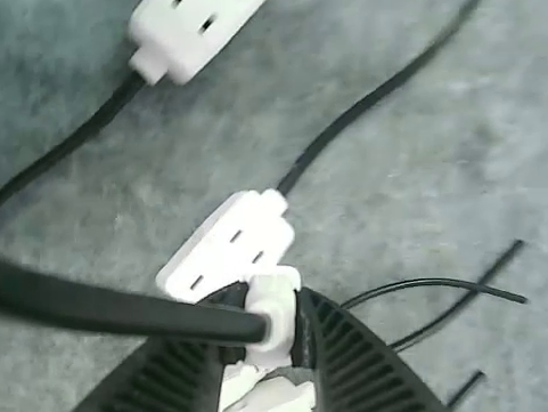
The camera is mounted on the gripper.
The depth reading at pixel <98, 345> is 20.1cm.
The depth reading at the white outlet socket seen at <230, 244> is 19.1cm.
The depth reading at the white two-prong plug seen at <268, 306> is 12.0cm.
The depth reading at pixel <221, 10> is 18.3cm.
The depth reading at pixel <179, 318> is 9.2cm.
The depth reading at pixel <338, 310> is 11.9cm.
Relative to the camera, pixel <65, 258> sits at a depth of 19.5cm.
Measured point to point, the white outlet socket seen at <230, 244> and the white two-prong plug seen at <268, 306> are 7.3cm apart.
